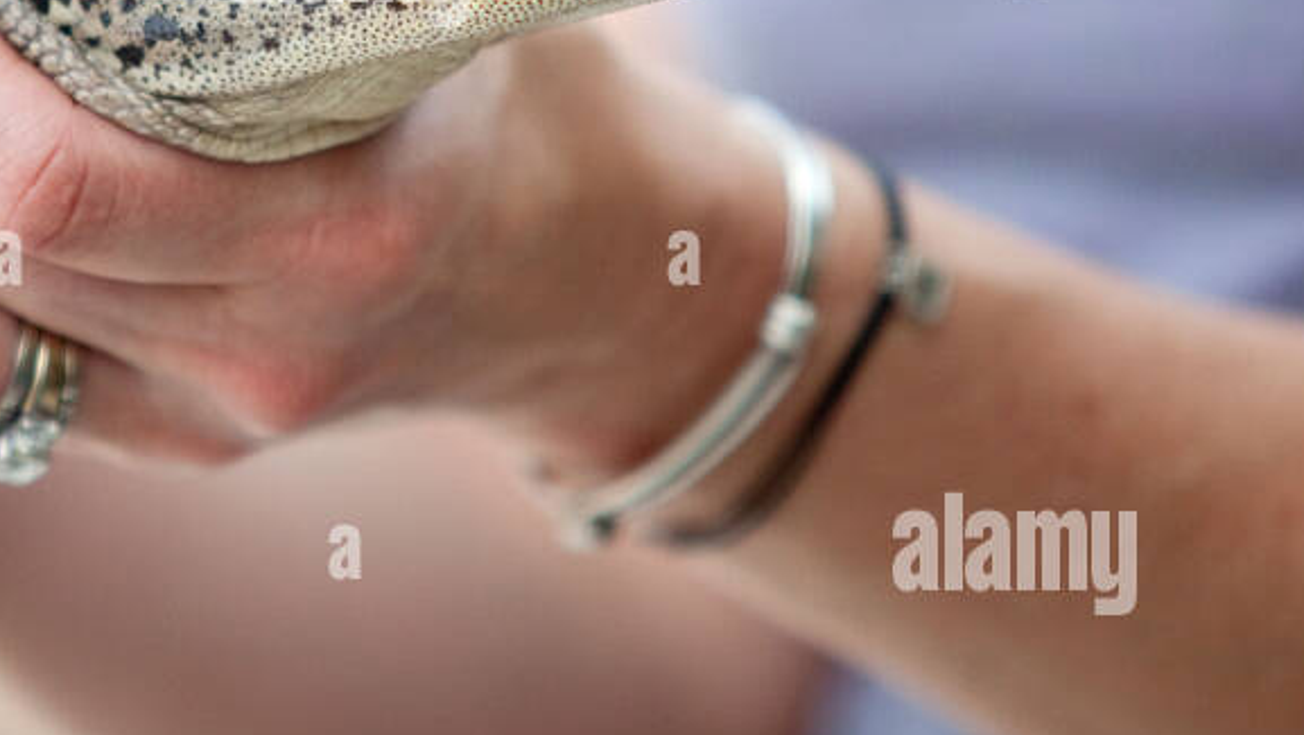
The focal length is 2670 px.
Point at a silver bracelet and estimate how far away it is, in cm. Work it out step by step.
Location: (755, 374)
Edge pixels: (584, 552), (826, 157)
Size in pixels = √((826 − 584)² + (552 − 157)²) = 463 px
True size ≈ 6.0 cm
Distance from the camera = focal length × true size ÷ size in pixels = 2670 × 6.0 ÷ 463 = 34.6 cm
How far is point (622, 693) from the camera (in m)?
0.532
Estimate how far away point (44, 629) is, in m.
0.470
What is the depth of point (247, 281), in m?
0.305
